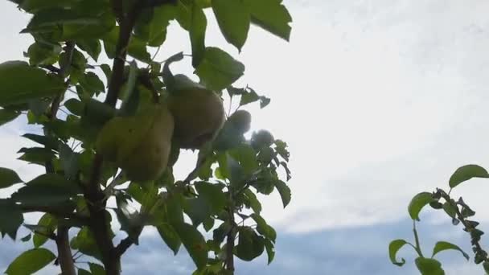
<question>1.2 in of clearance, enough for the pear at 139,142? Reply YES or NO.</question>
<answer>NO</answer>
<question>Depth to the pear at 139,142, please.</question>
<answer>74.7 cm</answer>
